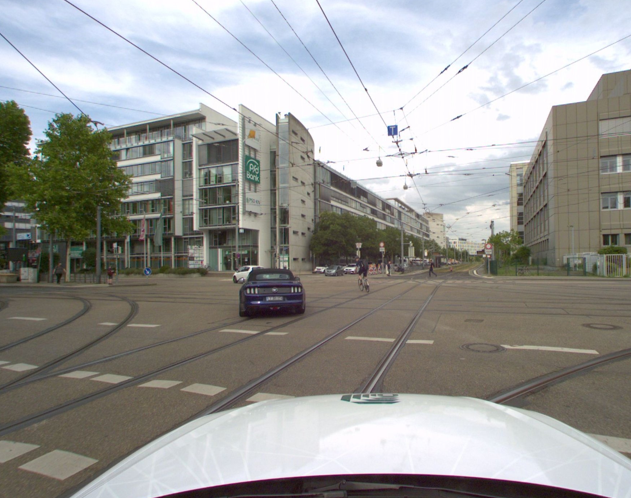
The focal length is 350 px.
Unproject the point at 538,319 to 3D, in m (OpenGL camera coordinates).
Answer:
(5.74, -1.78, -8.25)

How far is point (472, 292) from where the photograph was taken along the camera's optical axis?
16203 millimetres

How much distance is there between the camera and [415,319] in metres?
8.81

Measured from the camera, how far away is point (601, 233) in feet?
130

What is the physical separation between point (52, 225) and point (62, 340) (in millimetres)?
32461

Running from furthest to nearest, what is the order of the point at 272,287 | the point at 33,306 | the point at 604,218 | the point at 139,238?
1. the point at 139,238
2. the point at 604,218
3. the point at 33,306
4. the point at 272,287

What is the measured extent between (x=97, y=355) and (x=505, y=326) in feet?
27.1

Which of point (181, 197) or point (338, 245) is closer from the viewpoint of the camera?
point (338, 245)

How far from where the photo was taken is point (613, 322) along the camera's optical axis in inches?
294

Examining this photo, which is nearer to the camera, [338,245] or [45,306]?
[45,306]

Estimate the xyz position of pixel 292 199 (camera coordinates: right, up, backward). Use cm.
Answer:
(-319, 772, -5713)

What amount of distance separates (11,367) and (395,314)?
8.04 m

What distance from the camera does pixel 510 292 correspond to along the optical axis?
1578cm

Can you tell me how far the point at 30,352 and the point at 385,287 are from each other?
56.5ft

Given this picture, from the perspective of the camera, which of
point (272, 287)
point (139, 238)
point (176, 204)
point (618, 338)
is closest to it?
point (618, 338)

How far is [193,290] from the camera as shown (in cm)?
2329

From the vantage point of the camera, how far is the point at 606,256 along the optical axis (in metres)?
26.6

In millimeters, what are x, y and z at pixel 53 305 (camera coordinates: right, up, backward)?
(-10281, -2276, -15666)

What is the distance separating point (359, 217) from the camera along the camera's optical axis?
2905 inches

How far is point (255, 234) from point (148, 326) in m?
48.2

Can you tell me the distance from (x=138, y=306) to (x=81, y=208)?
79.7 feet

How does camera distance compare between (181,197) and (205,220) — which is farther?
(181,197)

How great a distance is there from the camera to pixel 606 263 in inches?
1046
